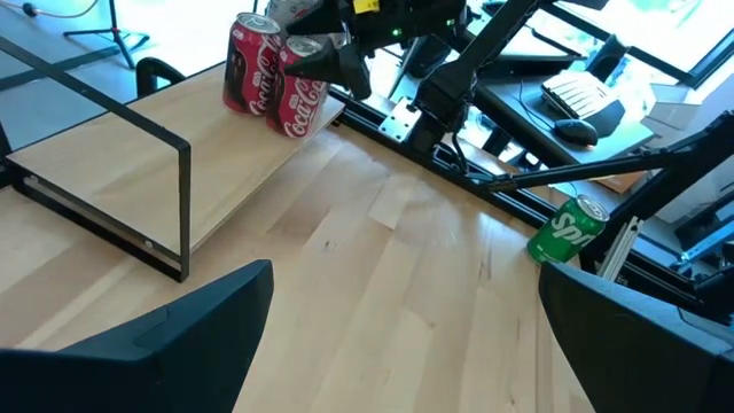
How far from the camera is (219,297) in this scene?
0.08m

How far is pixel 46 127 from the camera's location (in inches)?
59.18

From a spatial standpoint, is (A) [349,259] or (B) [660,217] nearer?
(A) [349,259]

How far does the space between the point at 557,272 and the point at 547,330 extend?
0.49 m

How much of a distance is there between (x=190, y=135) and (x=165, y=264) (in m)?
0.17

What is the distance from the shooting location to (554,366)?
47.8cm

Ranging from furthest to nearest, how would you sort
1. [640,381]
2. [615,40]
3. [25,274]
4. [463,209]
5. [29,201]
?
[615,40], [463,209], [29,201], [25,274], [640,381]

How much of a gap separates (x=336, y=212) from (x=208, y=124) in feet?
0.68

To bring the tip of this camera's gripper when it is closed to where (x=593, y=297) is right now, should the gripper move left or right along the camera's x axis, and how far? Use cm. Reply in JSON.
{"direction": "right", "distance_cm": 4.0}

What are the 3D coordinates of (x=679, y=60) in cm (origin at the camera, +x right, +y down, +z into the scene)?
(253.3, -123.1, 300.8)

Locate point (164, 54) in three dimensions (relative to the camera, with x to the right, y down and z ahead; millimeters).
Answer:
(-1225, -929, 2191)

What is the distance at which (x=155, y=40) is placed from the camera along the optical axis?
2.25 meters

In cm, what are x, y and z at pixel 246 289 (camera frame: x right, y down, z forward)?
(-2.9, 1.9, 8.7)

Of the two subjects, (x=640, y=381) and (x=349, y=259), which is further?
(x=349, y=259)

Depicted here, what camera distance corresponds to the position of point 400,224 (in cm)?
55.9

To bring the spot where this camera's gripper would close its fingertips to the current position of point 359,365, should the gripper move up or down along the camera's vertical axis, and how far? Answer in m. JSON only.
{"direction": "down", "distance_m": 0.142}

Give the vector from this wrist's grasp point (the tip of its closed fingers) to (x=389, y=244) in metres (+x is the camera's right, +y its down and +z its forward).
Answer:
(0.017, 0.029, 0.413)

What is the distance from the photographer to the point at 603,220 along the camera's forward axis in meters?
0.53

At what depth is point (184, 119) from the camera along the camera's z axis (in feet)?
1.56

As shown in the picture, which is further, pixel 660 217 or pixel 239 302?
pixel 660 217

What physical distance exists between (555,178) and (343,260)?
389 mm

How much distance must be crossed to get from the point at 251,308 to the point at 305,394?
30.0cm

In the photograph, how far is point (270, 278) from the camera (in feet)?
0.35

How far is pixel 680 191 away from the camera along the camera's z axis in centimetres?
56.2

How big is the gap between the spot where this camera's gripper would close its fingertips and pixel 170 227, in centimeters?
33.0

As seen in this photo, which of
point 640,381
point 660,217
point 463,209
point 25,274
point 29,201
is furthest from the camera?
point 660,217

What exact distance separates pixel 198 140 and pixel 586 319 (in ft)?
1.55
